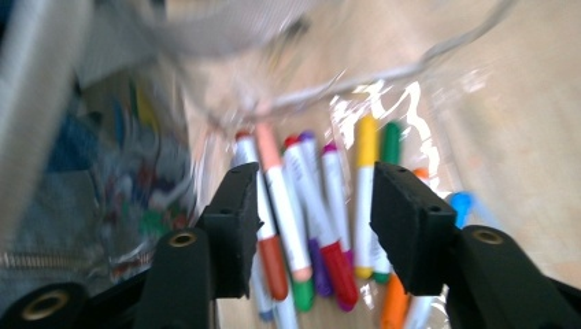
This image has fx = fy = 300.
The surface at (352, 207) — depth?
0.254 metres
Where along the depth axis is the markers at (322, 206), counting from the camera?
0.242 metres
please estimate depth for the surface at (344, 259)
0.232 metres
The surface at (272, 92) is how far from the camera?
0.273 metres
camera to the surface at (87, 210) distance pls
0.253 metres
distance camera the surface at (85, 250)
0.233 metres
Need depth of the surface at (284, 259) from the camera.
0.241 metres
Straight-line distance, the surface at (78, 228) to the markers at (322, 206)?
0.194 metres
